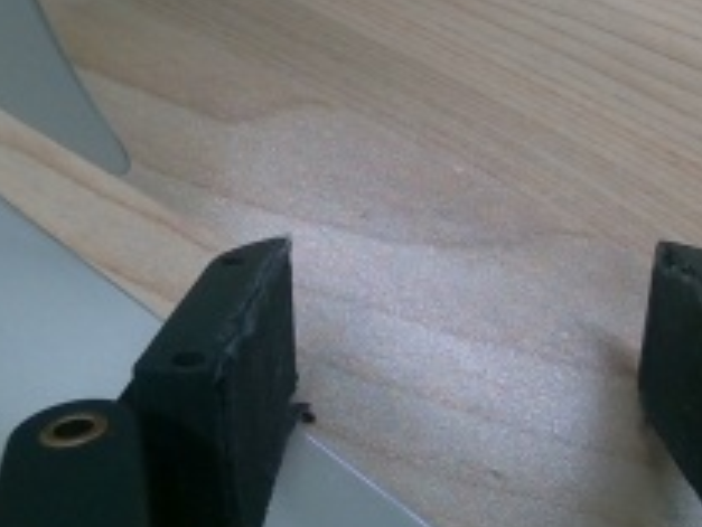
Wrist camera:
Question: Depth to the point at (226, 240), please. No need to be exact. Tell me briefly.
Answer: The camera depth at the point at (226, 240) is 5 in.

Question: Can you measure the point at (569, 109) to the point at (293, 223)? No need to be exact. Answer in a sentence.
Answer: A string stretched from the point at (569, 109) to the point at (293, 223) would measure 2 in.

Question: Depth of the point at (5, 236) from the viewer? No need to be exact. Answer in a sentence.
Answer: The range from the camera to the point at (5, 236) is 5 in.

